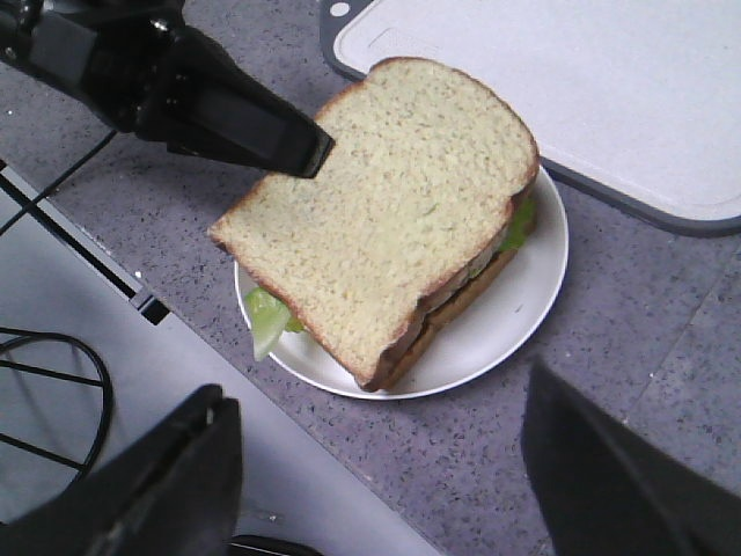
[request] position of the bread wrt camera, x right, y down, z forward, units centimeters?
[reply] [-0.1, -0.8, 25.7]
